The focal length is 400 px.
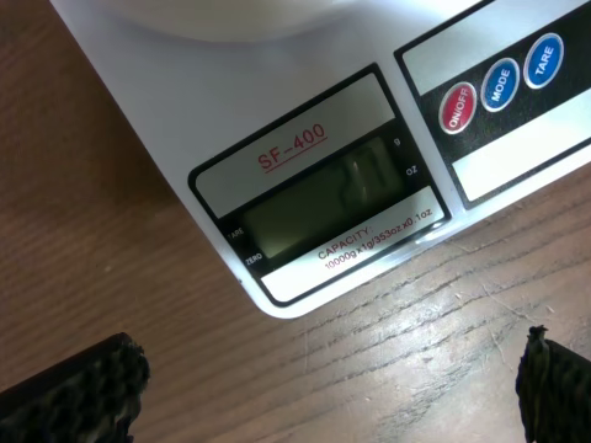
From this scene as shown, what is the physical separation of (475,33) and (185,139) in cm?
9.1

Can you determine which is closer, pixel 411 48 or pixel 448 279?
pixel 411 48

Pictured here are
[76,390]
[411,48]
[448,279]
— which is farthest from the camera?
[448,279]

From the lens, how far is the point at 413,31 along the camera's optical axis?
11.2 centimetres

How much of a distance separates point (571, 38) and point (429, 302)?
0.329 ft

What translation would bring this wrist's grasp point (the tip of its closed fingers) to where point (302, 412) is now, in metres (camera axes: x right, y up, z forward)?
(-0.006, -0.046, 0.072)

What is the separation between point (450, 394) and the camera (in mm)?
159

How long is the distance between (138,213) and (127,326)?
0.046 metres

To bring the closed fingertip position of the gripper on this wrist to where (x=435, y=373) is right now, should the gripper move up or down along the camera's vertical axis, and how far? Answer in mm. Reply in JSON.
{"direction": "down", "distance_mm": 28}

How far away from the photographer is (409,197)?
127 millimetres

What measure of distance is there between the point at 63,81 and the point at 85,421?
0.378 feet

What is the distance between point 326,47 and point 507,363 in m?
0.139

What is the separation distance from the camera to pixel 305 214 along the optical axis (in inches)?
5.11

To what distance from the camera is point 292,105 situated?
12.0 cm

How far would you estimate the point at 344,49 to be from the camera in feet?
0.375

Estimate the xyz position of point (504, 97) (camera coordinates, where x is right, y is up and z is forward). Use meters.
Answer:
(0.064, 0.038, 0.117)

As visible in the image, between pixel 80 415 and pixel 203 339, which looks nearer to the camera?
pixel 80 415

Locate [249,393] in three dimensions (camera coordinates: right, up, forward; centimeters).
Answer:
(-1.9, -7.1, 16.6)

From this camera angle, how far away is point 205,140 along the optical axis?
0.124 m

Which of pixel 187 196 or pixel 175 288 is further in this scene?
pixel 175 288

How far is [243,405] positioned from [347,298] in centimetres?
6.4

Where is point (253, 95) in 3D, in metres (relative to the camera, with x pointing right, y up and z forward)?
(-0.012, 0.037, 0.119)

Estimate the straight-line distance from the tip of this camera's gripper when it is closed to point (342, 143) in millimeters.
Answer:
64

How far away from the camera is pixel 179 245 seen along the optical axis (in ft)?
0.510

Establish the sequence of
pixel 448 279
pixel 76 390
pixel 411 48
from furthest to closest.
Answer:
1. pixel 448 279
2. pixel 411 48
3. pixel 76 390

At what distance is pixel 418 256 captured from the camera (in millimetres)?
149

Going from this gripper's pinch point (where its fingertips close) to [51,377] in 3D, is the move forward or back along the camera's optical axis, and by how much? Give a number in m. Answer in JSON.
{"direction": "back", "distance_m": 0.019}
